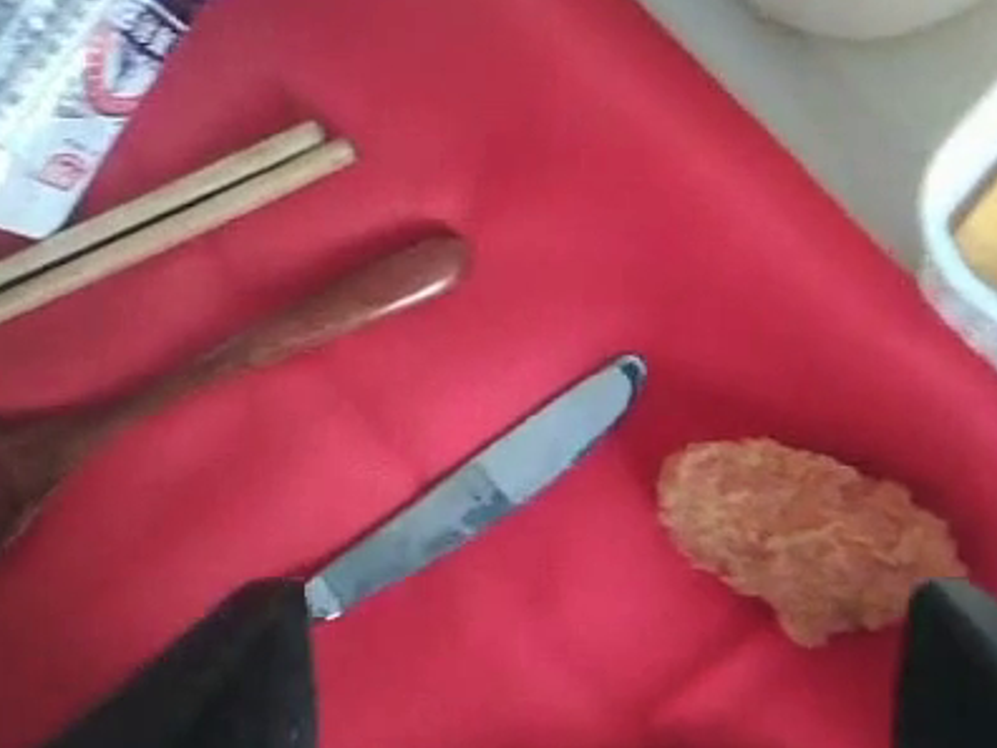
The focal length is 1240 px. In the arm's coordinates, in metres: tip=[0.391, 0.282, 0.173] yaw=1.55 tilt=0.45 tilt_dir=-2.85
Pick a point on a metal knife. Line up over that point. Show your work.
Metal knife: at (519, 464)
Where the gripper would land: (699, 522)
Gap right in the picture ≈ -0.046 m
Gap up in the picture ≈ 0.011 m
Picture right, in the arm's axes = (cos(yaw), sin(yaw)) = (cos(1.55), sin(1.55)) = (0.021, 1.000)
Picture up, in the arm's axes = (-sin(yaw), cos(yaw)) = (-1.000, 0.021)
Move = gap right · picture right + gap up · picture up = -0.046 · (0.021, 1.000) + 0.011 · (-1.000, 0.021) = (-0.012, -0.046) m
Goal = tip + move = (0.391, 0.282) + (-0.012, -0.046) = (0.379, 0.236) m
Distance to move = √((-0.012)² + (-0.046)²) = 0.048 m
Lined up to begin with (within 0.02 m)? 0.048 ≥ 0.02, so no
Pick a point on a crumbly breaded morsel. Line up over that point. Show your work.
Crumbly breaded morsel: at (811, 537)
Where the gripper would land: (699, 522)
Gap right in the picture ≈ 0.025 m
Gap up in the picture ≈ -0.002 m
Picture right, in the arm's axes = (cos(yaw), sin(yaw)) = (cos(1.55), sin(1.55)) = (0.021, 1.000)
Picture up, in the arm's axes = (-sin(yaw), cos(yaw)) = (-1.000, 0.021)
Move = gap right · picture right + gap up · picture up = 0.025 · (0.021, 1.000) + (-0.002) · (-1.000, 0.021) = (0.003, 0.025) m
Goal = tip + move = (0.391, 0.282) + (0.003, 0.025) = (0.394, 0.307) m
Distance to move = √(0.003² + 0.025²) = 0.025 m
Lined up to begin with (within 0.02 m)? 0.025 ≥ 0.02, so no
